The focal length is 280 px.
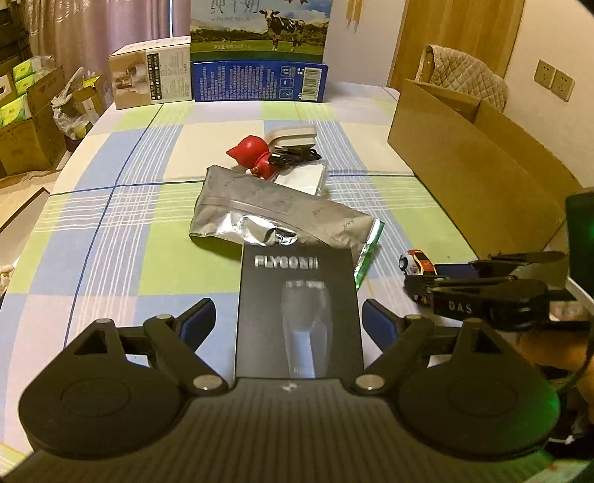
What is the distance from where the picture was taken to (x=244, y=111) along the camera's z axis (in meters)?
0.48

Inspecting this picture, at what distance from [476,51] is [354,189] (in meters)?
0.81

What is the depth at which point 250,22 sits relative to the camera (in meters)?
0.40

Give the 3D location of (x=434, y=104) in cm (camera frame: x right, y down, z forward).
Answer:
(20.0, -18.0, 31.2)

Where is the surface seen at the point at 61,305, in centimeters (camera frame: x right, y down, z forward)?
(-21.9, 6.7, 19.3)

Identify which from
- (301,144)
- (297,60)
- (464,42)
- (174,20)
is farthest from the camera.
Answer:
(174,20)

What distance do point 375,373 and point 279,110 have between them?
0.52 m

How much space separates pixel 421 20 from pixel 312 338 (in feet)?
2.84

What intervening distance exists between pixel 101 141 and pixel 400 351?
1.708 feet

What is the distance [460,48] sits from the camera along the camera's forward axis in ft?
1.97

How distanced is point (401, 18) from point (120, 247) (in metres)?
0.86

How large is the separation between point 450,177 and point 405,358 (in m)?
0.33

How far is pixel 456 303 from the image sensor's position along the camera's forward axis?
166 mm

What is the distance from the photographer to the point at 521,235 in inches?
8.43

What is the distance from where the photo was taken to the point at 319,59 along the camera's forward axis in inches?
18.79

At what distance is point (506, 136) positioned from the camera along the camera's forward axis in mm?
369

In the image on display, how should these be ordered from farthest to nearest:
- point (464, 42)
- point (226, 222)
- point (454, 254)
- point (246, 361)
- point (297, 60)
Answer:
1. point (464, 42)
2. point (297, 60)
3. point (454, 254)
4. point (226, 222)
5. point (246, 361)

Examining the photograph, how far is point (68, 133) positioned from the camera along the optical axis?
0.77 metres

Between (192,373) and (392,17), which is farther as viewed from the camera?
(392,17)

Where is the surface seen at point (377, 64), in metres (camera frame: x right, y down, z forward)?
(0.290, -0.565, 0.755)

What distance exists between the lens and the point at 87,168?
33.4 cm

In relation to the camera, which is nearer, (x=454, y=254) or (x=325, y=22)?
(x=454, y=254)

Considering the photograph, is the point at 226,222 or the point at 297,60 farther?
the point at 297,60
